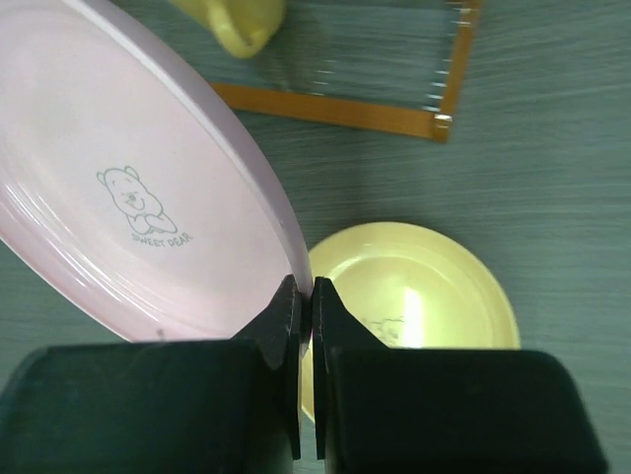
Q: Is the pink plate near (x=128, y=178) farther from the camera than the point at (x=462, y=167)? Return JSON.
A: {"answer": false}
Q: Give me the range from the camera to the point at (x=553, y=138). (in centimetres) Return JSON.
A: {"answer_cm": 29.3}
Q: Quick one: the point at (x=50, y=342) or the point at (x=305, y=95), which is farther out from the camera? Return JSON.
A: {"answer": "point at (x=50, y=342)"}
